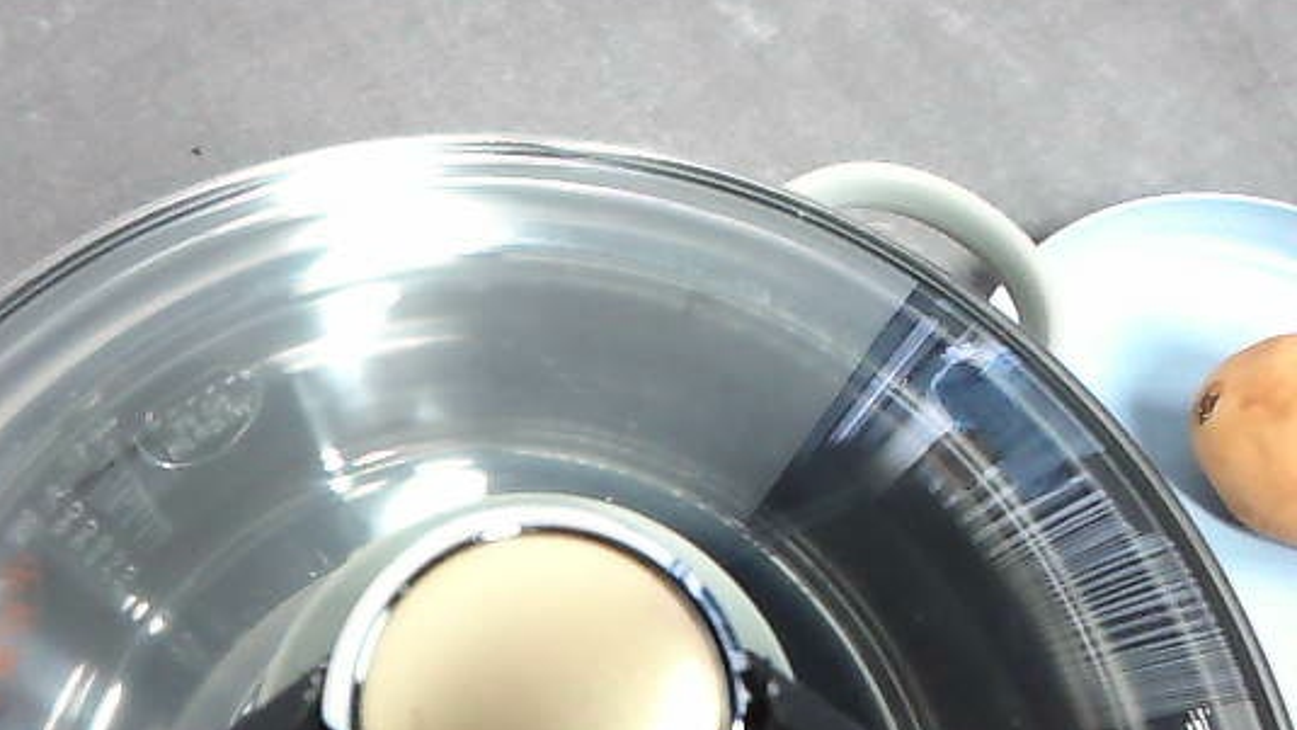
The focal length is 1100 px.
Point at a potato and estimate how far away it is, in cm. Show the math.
Pixel: (1244, 408)
Endpoints: (1243, 350), (1243, 522)
Apparent size = 522 - 350 = 172 px
True size ~ 5.3 cm
Distance from the camera = focal length * true size / apparent size = 1100 * 5.3 / 172 = 33.9 cm
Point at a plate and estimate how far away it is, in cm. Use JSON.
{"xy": [1164, 282], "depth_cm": 38.2}
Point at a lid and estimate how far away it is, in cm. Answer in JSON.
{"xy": [120, 517], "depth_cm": 20.3}
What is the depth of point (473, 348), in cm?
22.0
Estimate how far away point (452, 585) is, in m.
0.113
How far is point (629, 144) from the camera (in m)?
0.397
